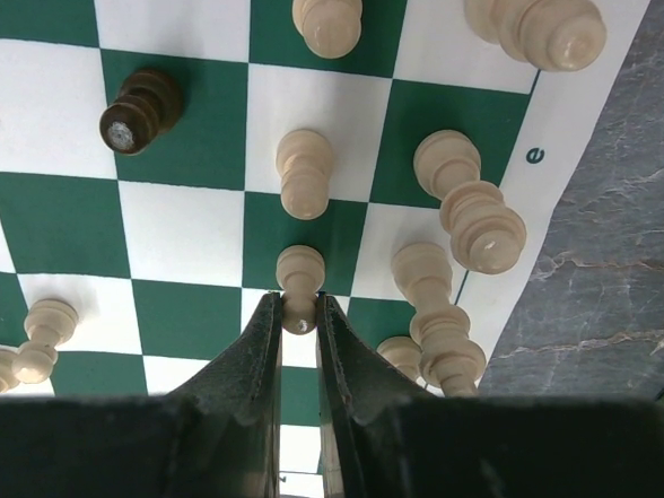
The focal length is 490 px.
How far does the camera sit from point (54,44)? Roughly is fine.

Looks like 0.12 meters.

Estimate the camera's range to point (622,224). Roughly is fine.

0.16 meters from the camera.

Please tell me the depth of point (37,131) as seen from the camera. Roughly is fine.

Approximately 0.13 meters.

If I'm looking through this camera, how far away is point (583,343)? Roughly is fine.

Approximately 0.19 meters.

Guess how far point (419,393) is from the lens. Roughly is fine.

Its depth is about 0.08 meters.

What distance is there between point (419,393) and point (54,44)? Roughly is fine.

Straight line: 0.12 meters.

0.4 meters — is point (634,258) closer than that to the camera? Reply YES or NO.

YES

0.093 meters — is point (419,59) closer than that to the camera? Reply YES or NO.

NO

